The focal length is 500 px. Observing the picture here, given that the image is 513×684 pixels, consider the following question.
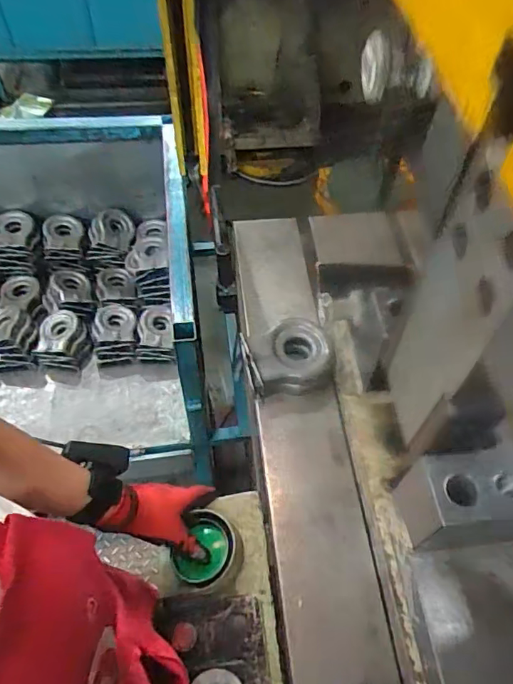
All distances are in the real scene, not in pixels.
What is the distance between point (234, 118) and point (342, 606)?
7.030ft

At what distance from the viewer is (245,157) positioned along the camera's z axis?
2.369 m

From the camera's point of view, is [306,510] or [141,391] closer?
[306,510]

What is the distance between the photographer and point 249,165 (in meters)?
2.400

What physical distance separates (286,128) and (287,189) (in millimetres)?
292

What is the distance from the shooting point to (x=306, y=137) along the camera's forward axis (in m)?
2.301

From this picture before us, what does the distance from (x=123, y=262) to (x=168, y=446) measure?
0.464 meters

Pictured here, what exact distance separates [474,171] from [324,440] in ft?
1.416

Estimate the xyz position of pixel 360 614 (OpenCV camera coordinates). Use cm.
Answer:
(11.8, 30.8, 54.7)

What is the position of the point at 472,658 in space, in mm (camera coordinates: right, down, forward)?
(188, 275, 414)

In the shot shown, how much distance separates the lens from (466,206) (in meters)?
0.319

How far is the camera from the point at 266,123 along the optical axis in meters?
2.268

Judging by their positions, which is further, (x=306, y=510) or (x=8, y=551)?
(x=306, y=510)

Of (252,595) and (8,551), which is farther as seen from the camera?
(252,595)

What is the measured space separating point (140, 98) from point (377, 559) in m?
2.386

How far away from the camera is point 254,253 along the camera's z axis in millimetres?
830

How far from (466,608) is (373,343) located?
35.2cm

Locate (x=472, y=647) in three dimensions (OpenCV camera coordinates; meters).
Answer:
(0.189, 0.268, 0.418)

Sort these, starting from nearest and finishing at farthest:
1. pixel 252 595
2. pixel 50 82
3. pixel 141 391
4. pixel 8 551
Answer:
pixel 8 551 < pixel 252 595 < pixel 141 391 < pixel 50 82

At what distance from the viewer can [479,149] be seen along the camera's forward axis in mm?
293

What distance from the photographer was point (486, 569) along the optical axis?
0.447 m

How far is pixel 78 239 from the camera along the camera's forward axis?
122.6 cm

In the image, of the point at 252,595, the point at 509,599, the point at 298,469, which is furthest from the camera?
the point at 298,469
